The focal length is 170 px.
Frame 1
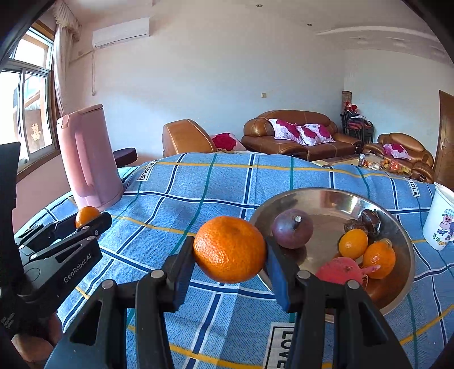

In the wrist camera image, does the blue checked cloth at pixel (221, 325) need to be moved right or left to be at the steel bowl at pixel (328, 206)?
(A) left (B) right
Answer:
(B) right
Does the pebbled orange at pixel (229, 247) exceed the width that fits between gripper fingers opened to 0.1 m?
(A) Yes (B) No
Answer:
(B) No
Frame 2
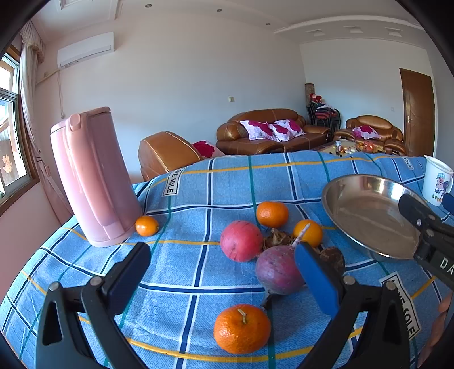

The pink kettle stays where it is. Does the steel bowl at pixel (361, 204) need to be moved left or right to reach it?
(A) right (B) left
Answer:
(B) left
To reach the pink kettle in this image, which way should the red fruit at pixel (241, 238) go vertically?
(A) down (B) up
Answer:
(B) up
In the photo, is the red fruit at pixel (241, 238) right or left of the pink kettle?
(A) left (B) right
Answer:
(B) right
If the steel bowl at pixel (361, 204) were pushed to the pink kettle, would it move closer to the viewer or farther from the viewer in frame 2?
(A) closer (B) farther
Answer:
(A) closer
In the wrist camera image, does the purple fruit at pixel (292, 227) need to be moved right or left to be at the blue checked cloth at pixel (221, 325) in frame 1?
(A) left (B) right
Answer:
(A) left
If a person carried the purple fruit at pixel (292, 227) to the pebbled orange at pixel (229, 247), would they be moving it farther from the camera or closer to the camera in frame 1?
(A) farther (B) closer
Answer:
(B) closer
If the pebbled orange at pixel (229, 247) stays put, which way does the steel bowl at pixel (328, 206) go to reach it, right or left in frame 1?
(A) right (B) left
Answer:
(B) left
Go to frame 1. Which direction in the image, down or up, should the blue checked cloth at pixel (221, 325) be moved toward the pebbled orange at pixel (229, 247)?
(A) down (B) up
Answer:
(B) up
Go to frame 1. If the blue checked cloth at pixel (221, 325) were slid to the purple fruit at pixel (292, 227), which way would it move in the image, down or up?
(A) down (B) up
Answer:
(B) up
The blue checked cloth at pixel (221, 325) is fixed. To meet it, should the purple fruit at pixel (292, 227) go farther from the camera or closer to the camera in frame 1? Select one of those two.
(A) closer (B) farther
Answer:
(A) closer
